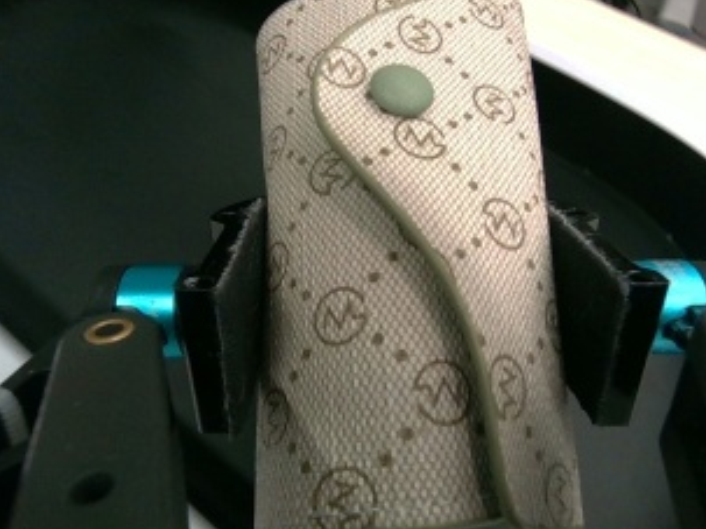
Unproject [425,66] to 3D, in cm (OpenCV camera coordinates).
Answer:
(1.3, -3.5, 8.9)

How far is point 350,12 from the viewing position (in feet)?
0.304

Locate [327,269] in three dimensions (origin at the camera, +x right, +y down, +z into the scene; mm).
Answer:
(-4, 1, 83)

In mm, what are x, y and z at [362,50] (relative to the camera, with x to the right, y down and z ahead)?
(2, -38, 89)

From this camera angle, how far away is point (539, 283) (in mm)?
86

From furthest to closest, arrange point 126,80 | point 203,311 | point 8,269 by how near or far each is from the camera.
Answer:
point 126,80 → point 8,269 → point 203,311

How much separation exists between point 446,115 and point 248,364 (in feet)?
0.177

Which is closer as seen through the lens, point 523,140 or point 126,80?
point 523,140

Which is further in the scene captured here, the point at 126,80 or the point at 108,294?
the point at 126,80

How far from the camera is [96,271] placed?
0.145 m

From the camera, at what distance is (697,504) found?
6.7 centimetres

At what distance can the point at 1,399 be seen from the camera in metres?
0.069

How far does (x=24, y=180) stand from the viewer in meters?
0.158

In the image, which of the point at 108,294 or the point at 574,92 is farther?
the point at 574,92

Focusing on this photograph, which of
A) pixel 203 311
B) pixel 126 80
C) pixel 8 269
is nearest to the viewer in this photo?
pixel 203 311

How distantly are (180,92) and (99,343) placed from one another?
13.3 centimetres

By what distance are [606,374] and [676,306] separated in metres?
0.016

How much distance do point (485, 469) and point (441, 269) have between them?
0.100 ft

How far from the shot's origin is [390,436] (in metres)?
0.074

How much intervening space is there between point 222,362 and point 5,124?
0.147m

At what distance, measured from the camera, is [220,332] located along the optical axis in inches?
2.88

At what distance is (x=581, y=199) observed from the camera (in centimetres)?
15.9

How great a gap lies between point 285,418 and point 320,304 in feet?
0.063
